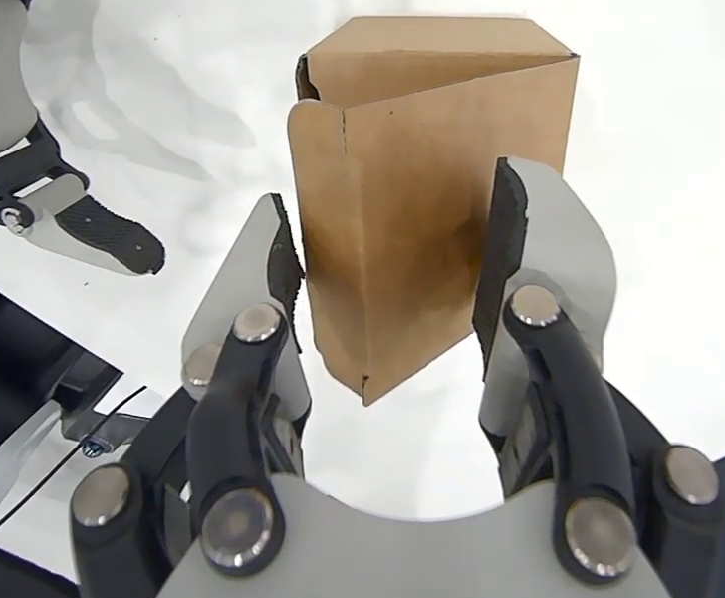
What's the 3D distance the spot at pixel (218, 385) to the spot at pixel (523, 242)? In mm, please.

60 millimetres

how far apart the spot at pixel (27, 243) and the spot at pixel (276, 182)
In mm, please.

164 millimetres

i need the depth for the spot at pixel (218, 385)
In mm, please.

83 millimetres

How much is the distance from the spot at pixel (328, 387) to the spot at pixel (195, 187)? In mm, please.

159 millimetres

